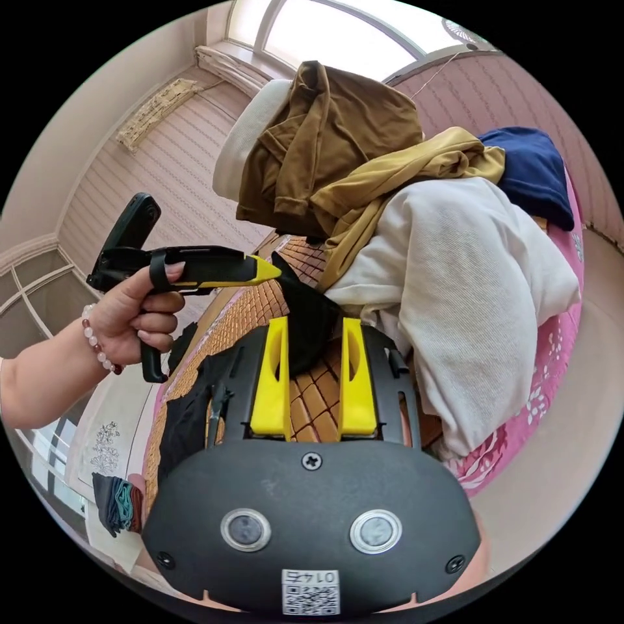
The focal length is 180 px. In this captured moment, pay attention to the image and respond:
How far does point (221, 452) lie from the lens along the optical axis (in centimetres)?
4.5

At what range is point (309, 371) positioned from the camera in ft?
0.787

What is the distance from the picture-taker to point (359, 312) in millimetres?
181

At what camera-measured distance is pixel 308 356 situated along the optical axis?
240mm

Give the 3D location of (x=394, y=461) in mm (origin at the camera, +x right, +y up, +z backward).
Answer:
(25, -44, -43)

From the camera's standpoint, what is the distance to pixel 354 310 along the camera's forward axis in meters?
0.184

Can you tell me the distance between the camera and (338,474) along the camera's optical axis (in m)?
0.041

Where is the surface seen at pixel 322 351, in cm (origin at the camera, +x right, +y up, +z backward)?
(1.2, -4.3, -23.9)

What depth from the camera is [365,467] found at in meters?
0.042

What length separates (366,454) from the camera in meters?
0.046

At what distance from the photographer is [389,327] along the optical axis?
0.155 m

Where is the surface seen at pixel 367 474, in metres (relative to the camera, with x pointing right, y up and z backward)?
(0.016, -0.045, -0.040)
